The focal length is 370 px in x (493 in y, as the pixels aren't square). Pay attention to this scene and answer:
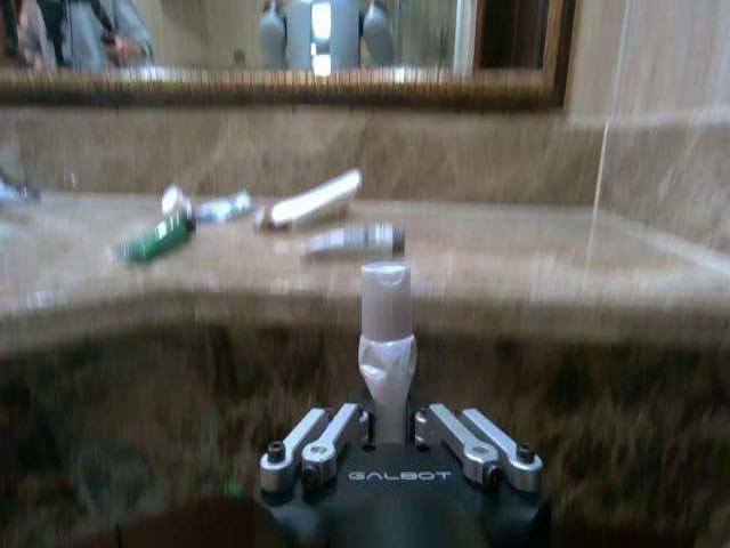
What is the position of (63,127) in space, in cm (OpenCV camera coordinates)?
(-59.0, -22.4, 71.7)

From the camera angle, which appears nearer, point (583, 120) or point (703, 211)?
point (703, 211)

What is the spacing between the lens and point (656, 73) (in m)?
0.544

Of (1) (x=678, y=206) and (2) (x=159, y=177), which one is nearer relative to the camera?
(1) (x=678, y=206)

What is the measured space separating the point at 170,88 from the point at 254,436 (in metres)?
0.550

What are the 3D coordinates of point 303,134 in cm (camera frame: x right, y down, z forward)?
(-11.9, -20.4, 68.8)

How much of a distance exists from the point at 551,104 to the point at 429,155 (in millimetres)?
220

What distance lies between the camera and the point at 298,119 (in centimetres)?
68.4

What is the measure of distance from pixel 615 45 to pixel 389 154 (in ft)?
1.335

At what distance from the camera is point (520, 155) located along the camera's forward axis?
26.35 inches

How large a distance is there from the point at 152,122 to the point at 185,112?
0.069 m

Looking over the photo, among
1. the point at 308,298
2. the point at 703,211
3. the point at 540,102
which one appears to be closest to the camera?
the point at 308,298

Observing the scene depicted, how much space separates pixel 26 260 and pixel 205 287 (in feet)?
0.713

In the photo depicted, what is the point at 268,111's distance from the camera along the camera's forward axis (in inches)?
26.95

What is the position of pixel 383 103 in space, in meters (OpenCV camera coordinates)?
(0.028, -0.240, 0.667)

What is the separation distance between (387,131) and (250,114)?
255 mm

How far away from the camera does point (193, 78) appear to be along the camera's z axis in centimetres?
67.1

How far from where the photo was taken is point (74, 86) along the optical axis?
691mm

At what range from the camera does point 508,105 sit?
2.147 ft

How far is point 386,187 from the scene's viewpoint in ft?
2.286

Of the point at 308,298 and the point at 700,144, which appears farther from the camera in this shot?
the point at 700,144

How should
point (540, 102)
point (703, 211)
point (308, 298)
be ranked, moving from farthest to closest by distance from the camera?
point (540, 102) > point (703, 211) > point (308, 298)

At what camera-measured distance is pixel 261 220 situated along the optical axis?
529 mm
